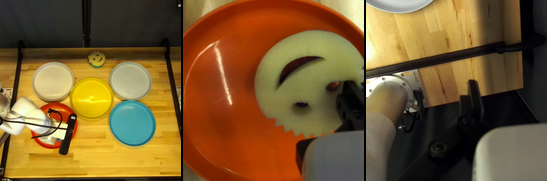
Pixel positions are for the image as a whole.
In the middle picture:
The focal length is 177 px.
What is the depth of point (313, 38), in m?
0.134
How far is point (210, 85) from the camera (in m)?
0.201
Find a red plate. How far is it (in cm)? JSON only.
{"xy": [206, 124], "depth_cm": 22.0}
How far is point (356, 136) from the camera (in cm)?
7.6
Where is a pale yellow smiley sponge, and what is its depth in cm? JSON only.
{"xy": [313, 70], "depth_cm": 14.4}
